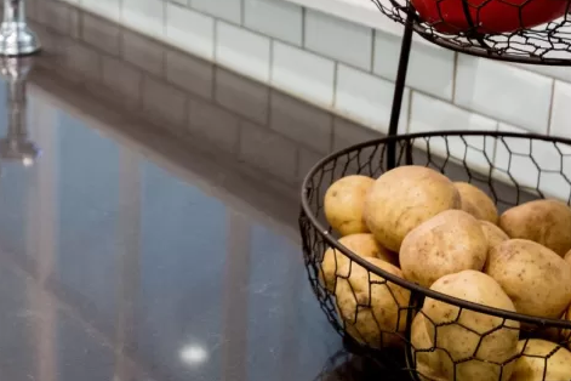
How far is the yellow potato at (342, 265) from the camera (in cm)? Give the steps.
Opposite edges: (319, 276), (389, 253)
True size ≈ 5.0 cm
Apparent size = √((389 - 319)² + (276 - 253)²) = 74 px
Focal length ≈ 1120 px
Depth = focal length × true size / apparent size = 1120 × 5.0 / 74 = 75.7 cm
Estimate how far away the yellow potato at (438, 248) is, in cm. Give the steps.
Opposite edges: (399, 264), (487, 237)
True size ≈ 5.7 cm
Apparent size = √((487 - 399)² + (264 - 237)²) = 92 px
Depth = focal length × true size / apparent size = 1120 × 5.7 / 92 = 69.4 cm
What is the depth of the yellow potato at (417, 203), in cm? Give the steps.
Opposite edges: (371, 234), (447, 177)
True size ≈ 6.4 cm
Apparent size = √((447 - 371)² + (234 - 177)²) = 95 px
Depth = focal length × true size / apparent size = 1120 × 6.4 / 95 = 75.5 cm
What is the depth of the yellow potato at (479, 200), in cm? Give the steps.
Opposite edges: (454, 186), (498, 214)
True size ≈ 3.8 cm
Apparent size = √((498 - 454)² + (214 - 186)²) = 52 px
Depth = focal length × true size / apparent size = 1120 × 3.8 / 52 = 81.8 cm
